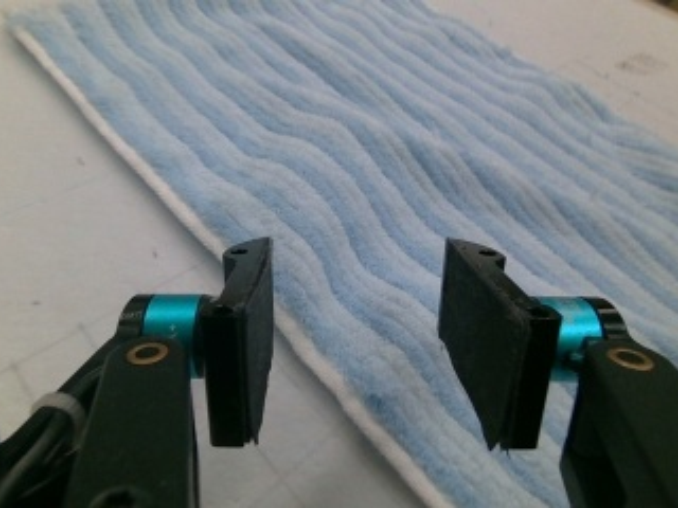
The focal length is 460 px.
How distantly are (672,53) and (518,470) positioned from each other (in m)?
0.40

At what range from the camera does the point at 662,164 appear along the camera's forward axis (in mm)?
259

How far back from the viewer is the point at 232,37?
0.856 ft

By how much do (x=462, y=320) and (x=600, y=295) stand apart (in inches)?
4.77

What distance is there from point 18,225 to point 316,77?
0.543 ft

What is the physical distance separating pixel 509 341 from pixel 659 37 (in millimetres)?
455

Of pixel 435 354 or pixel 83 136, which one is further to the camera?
pixel 83 136

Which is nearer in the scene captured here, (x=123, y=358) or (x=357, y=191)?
(x=123, y=358)

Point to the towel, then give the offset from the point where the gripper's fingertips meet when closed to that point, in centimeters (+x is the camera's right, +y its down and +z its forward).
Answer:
(456, 159), offset (5.3, -5.3, 11.1)

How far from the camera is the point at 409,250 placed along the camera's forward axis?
184mm

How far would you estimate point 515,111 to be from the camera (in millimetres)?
272

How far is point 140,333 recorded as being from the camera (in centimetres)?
7.4

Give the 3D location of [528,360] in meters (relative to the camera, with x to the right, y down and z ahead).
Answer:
(0.030, 0.017, 0.075)

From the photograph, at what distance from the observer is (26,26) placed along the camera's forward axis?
0.745 feet

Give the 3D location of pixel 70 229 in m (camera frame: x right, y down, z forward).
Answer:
(-0.095, -0.009, 0.157)

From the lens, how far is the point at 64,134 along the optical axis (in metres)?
0.18

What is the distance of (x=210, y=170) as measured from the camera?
190 millimetres
